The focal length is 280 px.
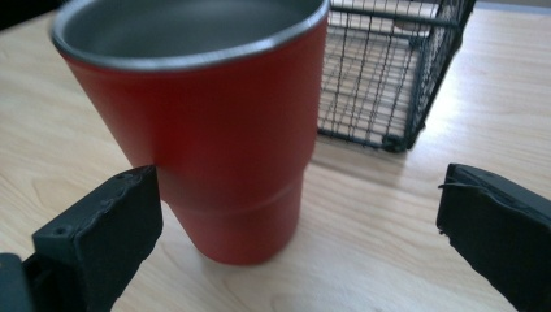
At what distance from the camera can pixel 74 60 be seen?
2.94 inches

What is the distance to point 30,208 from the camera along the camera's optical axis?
7.81 inches

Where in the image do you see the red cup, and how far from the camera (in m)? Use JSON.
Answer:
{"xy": [200, 122], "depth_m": 0.082}

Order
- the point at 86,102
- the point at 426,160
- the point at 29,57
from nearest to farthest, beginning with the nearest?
the point at 426,160, the point at 86,102, the point at 29,57

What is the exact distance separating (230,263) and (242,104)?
4.39 inches

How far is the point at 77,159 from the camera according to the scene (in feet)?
0.758

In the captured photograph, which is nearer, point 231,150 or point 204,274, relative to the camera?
point 231,150

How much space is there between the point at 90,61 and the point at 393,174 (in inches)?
7.63

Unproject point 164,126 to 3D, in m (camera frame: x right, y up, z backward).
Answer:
(-0.032, 0.008, -0.083)

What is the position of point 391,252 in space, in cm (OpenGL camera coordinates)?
(6.9, -5.8, -16.7)

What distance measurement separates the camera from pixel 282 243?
16.5 cm

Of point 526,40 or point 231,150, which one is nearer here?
point 231,150

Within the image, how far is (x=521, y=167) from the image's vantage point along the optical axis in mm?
206

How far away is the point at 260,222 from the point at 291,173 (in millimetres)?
32

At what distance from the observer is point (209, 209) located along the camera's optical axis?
0.363 feet

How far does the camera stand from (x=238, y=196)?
107 millimetres

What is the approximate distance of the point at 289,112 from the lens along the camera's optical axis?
0.304 ft

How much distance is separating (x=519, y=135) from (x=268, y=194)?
0.233 m
